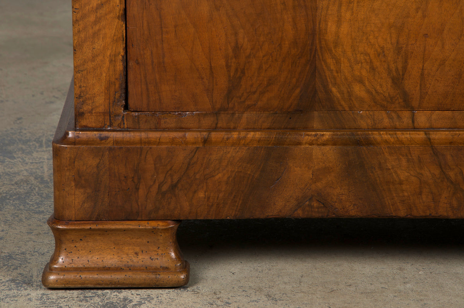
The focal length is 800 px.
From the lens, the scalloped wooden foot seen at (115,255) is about 35.0 in away.
